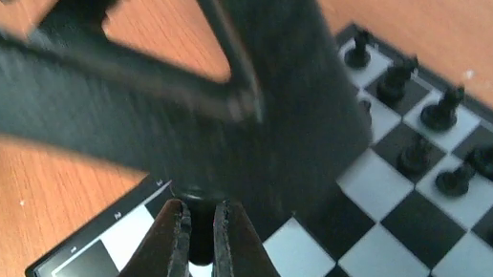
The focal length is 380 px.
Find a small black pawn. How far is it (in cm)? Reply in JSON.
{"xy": [439, 116], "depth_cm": 22.2}
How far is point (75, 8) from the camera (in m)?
0.117
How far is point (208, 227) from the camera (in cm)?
8.7
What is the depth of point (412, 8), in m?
0.306
